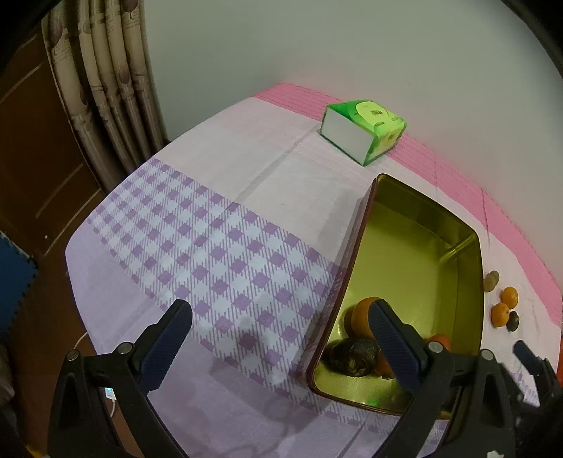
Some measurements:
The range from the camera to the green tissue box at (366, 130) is 259mm.
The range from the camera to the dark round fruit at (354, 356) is 141mm.
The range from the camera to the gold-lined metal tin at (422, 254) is 231mm.
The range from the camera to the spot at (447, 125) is 310mm.
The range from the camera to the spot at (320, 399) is 150mm.
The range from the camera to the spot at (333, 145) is 318mm.
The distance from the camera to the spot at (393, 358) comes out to 73mm.
